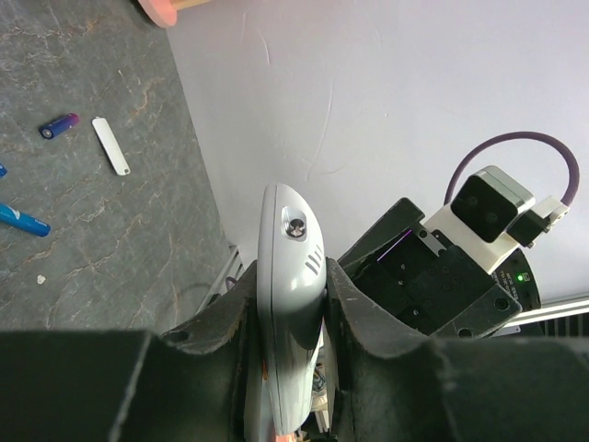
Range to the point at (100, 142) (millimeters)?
Roughly 363 mm.

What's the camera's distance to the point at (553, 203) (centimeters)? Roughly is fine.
About 26 cm.

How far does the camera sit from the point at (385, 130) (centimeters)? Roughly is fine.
It's roughly 72 cm from the lens.

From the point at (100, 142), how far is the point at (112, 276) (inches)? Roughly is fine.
Close to 5 in.

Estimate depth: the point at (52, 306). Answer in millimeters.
Its depth is about 259 mm.

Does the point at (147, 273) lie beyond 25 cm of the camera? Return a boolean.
true

